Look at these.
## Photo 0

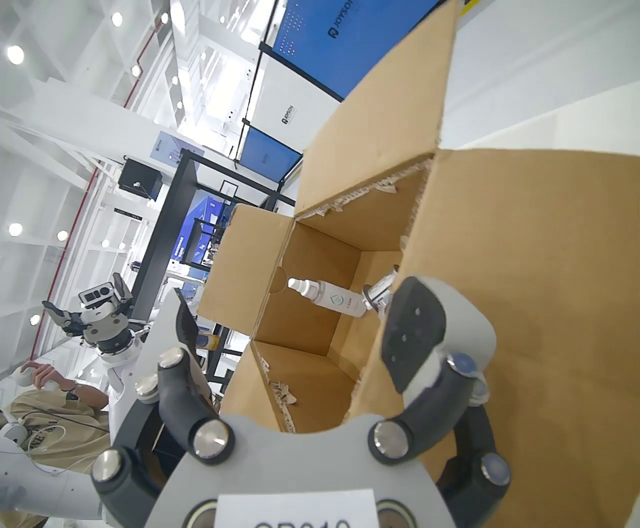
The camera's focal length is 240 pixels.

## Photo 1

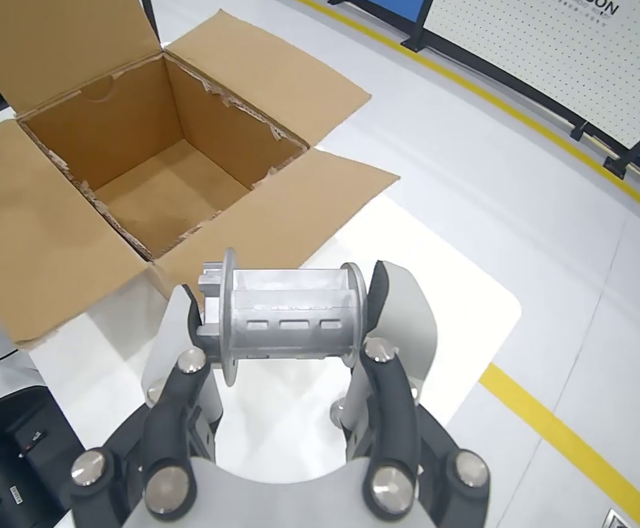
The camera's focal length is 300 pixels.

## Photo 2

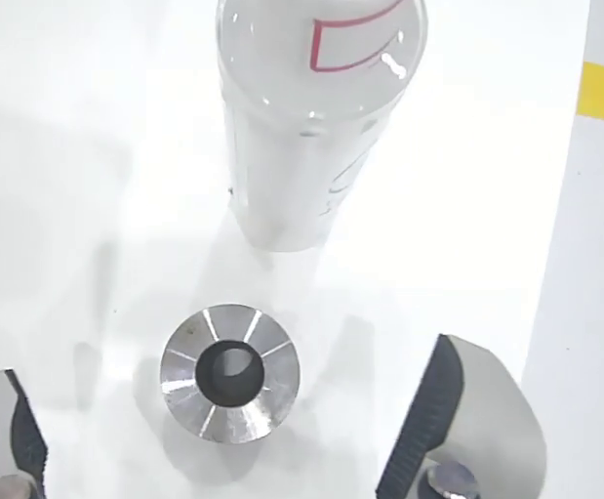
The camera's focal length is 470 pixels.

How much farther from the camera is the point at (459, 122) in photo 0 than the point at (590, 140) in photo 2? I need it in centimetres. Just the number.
35.6
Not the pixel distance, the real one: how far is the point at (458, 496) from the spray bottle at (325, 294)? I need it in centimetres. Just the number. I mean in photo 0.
30.5
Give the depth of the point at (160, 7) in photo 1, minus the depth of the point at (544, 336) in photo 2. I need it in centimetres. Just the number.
124.3
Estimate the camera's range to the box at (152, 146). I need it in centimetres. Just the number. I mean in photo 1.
52.6
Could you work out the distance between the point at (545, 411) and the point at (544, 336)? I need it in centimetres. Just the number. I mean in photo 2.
11.3
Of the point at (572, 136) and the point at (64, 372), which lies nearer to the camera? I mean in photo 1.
point at (64, 372)
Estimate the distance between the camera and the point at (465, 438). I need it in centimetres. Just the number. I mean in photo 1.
91.4
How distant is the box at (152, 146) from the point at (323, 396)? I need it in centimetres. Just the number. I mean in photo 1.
51.4
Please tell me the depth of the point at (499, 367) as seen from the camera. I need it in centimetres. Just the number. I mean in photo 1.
107.0
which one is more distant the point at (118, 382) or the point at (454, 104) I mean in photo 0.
point at (454, 104)
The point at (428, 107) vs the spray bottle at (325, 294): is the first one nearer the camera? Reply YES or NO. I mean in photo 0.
YES
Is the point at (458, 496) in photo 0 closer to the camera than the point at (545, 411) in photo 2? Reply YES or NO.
YES
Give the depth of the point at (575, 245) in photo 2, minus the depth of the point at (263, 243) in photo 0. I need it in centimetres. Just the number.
35.3
